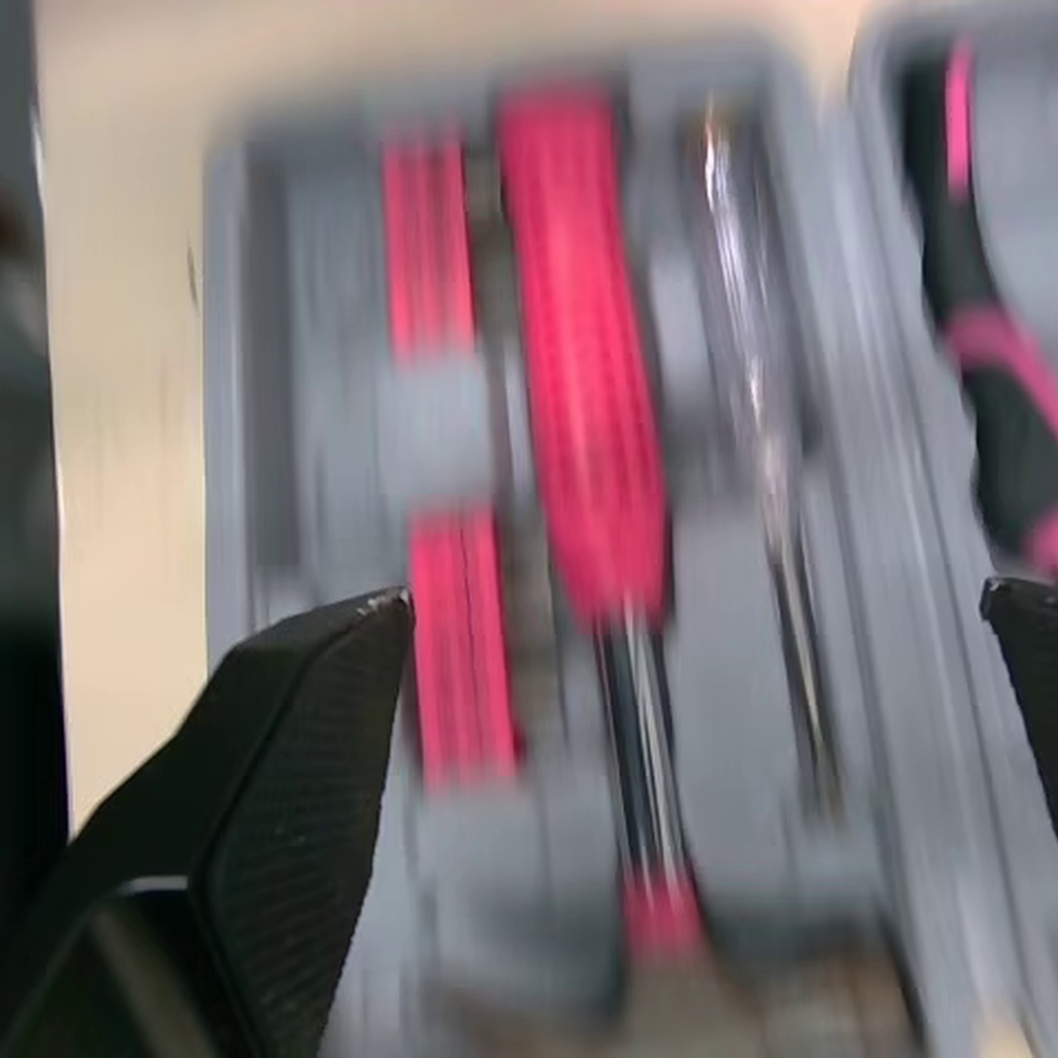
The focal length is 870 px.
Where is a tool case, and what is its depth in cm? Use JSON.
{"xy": [911, 924], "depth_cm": 13.5}
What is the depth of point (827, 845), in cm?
14.3
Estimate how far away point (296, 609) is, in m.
0.160
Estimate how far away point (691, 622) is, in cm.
15.1
